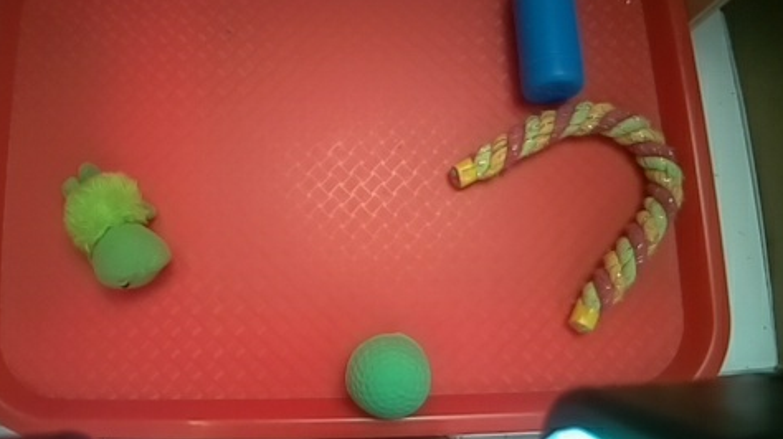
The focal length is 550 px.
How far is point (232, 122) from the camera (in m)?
0.30
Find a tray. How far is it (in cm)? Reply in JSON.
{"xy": [332, 416], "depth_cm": 27.0}
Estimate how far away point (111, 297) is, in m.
0.29
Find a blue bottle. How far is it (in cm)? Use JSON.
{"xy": [549, 10], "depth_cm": 28.3}
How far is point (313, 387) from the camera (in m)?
0.28
